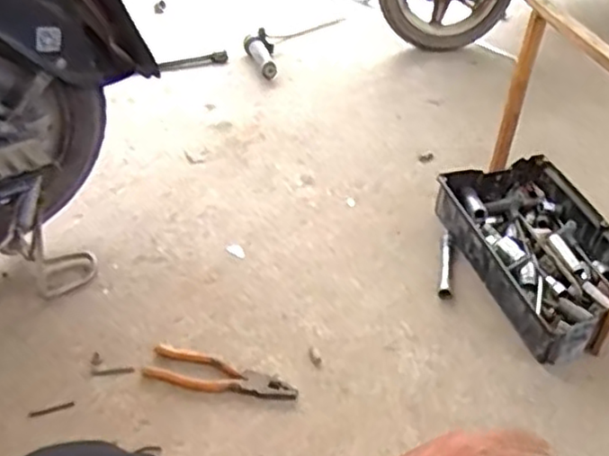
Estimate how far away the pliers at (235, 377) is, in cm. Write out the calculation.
Opposite edges: (156, 354), (296, 389)
Actual span across the view ≈ 18.1 cm
Span in pixels = sqrt((296 - 156)^2 + (389 - 354)^2) = 144 px
Focal length ≈ 670 px
Distance from the camera = focal length * actual span / span in pixels = 670 * 18.1 / 144 = 84.2 cm
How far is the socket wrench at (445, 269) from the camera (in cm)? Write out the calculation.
Opposite edges: (444, 231), (444, 298)
Actual span across the view ≈ 10.4 cm
Span in pixels = 298 - 231 = 67 px
Distance from the camera = focal length * actual span / span in pixels = 670 * 10.4 / 67 = 104.0 cm
